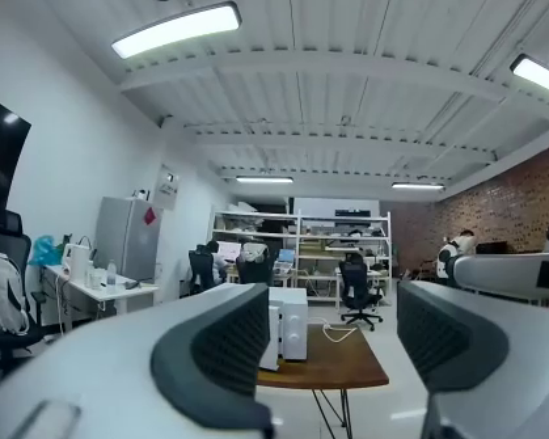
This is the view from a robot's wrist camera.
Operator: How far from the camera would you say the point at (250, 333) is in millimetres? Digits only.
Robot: 80
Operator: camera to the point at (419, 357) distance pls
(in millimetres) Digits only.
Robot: 60
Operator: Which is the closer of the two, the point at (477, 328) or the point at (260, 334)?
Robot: point at (477, 328)
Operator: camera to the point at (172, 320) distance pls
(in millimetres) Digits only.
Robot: 59
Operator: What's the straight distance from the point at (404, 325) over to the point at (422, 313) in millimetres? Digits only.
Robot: 20
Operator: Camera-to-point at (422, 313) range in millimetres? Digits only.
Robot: 60
